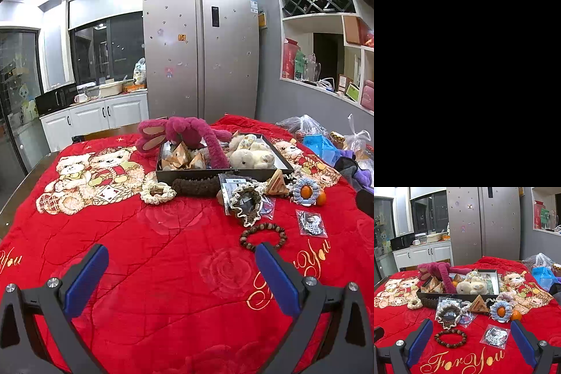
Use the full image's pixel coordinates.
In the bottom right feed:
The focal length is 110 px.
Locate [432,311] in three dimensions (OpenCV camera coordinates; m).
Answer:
(-0.118, 0.104, 0.355)

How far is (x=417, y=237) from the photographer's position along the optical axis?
2008 millimetres

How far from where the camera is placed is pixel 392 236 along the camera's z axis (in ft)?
6.47

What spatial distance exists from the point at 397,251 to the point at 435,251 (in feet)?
2.74

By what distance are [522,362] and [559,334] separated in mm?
142

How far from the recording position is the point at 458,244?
138.0cm

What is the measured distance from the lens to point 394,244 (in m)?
1.81

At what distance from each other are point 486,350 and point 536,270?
1.438 ft

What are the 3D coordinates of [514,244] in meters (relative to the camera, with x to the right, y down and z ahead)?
(0.593, -0.466, 1.300)

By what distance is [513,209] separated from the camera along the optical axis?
3.564 ft

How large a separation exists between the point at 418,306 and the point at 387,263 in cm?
218.8

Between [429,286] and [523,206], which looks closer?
[429,286]

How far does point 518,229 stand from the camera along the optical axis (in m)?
1.20

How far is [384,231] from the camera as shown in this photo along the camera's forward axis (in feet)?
5.35

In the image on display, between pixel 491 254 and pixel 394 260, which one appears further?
pixel 394 260

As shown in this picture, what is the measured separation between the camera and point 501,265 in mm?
631

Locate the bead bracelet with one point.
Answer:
(450,338)

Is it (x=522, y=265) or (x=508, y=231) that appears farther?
(x=508, y=231)
